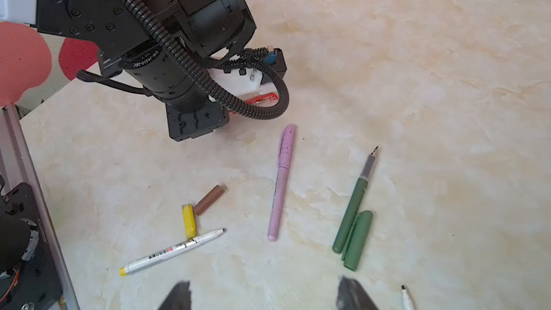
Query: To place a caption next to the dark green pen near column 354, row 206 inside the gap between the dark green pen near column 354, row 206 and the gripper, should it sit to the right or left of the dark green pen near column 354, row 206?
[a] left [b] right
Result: [a]
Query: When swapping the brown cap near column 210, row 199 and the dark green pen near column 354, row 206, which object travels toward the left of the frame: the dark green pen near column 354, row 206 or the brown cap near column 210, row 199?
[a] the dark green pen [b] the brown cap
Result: [a]
